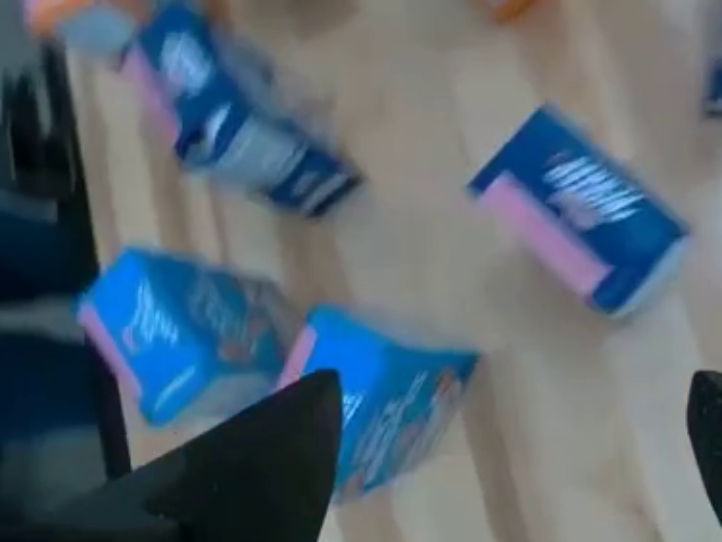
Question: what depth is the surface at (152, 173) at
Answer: 0.444 m, roughly.

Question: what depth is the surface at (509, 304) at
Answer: 0.325 m, roughly.

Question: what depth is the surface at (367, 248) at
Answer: 0.367 m, roughly.

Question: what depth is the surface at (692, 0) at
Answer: 0.310 m, roughly.

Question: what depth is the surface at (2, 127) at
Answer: 0.448 m, roughly.

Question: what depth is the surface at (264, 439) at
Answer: 0.077 m, roughly.

